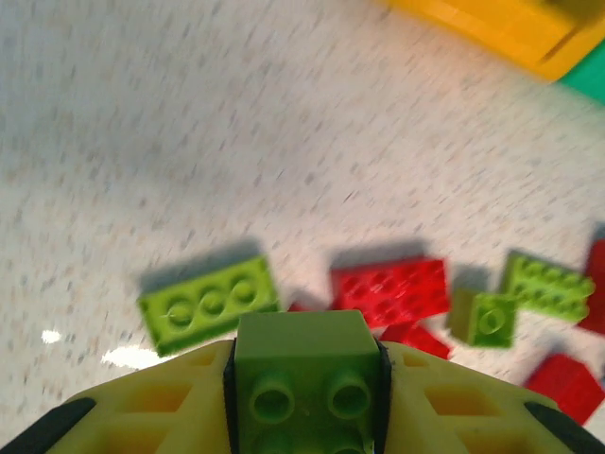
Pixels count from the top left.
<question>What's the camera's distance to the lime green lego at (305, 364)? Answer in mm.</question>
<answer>80</answer>
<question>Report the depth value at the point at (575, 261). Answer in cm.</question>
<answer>25.3</answer>
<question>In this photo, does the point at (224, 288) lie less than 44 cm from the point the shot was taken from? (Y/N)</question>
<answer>Y.</answer>
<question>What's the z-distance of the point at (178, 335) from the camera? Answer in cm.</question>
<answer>17.6</answer>
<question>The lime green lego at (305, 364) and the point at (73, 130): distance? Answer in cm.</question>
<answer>15.9</answer>
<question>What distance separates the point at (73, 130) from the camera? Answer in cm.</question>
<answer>16.9</answer>
